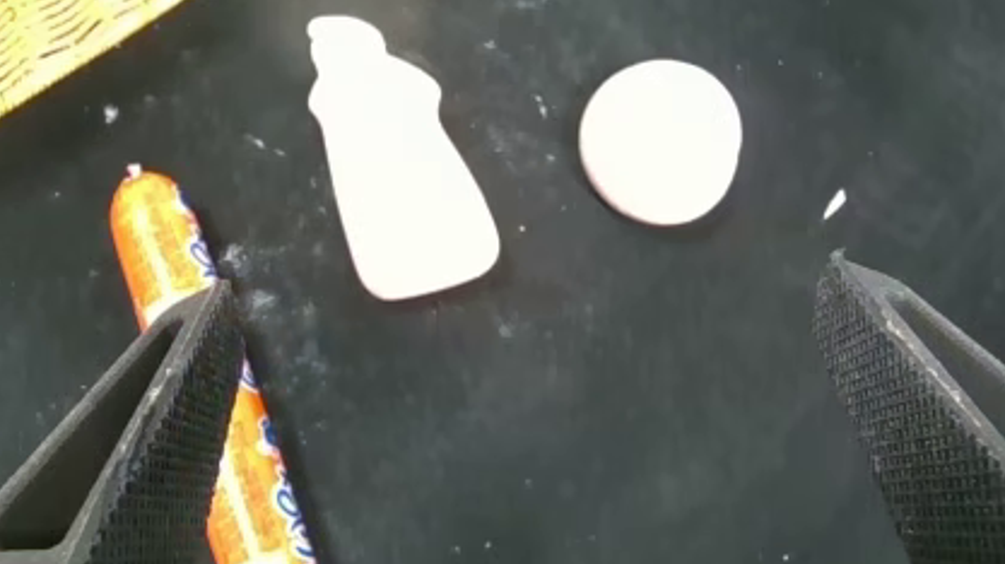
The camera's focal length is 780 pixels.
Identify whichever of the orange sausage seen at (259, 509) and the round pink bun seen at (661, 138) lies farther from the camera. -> the round pink bun
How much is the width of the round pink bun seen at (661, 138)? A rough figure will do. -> roughly 67 mm
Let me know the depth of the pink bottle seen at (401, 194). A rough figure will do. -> roughly 287 mm
